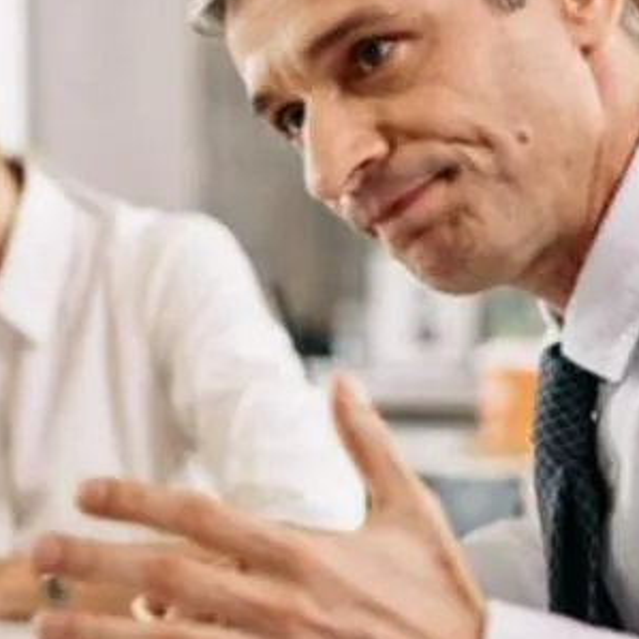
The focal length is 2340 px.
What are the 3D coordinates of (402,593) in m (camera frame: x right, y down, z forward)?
(0.04, 0.12, 1.00)

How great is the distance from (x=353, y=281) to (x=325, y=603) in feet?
13.5

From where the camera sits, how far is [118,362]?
2.38 m

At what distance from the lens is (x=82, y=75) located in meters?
4.00

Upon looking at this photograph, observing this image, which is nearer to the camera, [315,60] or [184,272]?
[315,60]

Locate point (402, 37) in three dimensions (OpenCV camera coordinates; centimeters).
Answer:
(5, -16, 131)

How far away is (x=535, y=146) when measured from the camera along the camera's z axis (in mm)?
1331

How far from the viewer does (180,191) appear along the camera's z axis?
408cm

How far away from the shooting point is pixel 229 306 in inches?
91.8

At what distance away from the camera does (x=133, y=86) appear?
4.03m

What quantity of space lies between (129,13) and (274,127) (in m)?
2.65

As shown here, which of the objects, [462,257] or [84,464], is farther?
[84,464]

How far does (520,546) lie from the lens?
63.0 inches

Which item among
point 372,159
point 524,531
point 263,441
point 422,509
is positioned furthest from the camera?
point 263,441

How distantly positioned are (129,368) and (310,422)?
27 centimetres

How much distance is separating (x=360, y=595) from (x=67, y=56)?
10.1 feet

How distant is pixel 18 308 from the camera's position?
7.73 feet

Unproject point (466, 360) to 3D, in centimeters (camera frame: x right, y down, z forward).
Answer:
(28, 8, 450)

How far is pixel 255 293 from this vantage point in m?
2.39

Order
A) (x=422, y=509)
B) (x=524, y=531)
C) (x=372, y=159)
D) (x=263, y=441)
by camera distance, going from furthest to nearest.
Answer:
1. (x=263, y=441)
2. (x=524, y=531)
3. (x=372, y=159)
4. (x=422, y=509)

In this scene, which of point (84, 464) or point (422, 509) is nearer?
point (422, 509)

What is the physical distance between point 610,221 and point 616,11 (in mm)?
137

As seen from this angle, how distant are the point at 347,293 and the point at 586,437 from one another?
3.72 meters
